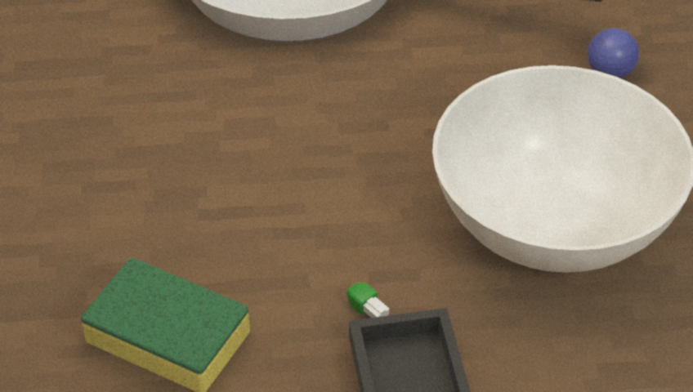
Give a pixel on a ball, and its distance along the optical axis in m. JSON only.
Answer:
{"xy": [613, 52], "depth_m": 1.269}

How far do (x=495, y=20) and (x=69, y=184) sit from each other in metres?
0.405

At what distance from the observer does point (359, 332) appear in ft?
3.567

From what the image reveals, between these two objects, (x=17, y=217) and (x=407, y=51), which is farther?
(x=407, y=51)

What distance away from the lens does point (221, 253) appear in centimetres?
116.6

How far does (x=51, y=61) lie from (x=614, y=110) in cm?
48.1

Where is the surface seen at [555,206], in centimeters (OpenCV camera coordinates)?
(16.2, 0.8, 119.3)

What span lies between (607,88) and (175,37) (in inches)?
15.14

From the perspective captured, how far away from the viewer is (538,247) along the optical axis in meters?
1.072

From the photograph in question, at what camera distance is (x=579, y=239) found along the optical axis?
1169 millimetres

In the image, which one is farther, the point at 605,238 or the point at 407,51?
the point at 407,51

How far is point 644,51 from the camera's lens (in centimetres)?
132.4

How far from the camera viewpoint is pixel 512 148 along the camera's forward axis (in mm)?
1215

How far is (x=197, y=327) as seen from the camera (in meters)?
1.080

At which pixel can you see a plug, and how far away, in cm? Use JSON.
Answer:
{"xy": [366, 300], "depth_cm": 111.7}

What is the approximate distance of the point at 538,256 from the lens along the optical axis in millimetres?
1083

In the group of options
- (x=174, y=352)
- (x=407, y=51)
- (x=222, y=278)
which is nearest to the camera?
(x=174, y=352)

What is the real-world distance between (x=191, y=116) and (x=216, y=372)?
271 millimetres

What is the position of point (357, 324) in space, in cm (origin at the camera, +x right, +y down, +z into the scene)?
(0.8, 9.2, 109.2)
